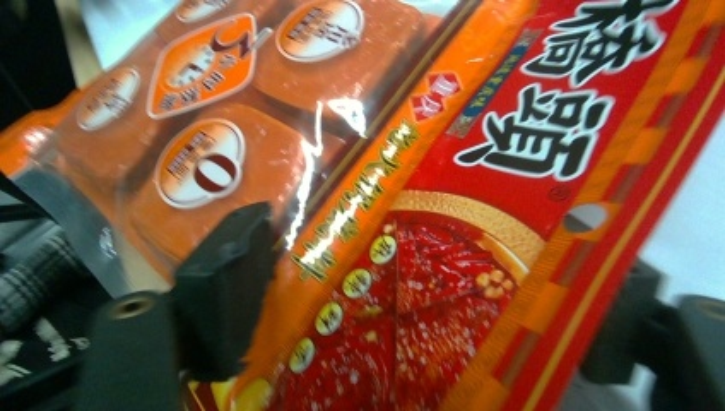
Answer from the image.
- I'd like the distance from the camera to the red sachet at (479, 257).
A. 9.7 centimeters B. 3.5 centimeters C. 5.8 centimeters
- A
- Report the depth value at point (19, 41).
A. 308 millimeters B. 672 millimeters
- A
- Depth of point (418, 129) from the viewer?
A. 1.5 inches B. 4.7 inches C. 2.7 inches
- B
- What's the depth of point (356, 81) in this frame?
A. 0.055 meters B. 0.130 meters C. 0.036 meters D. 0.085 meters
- B
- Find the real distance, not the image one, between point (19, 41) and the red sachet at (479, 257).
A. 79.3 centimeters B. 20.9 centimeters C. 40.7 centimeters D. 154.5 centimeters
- C
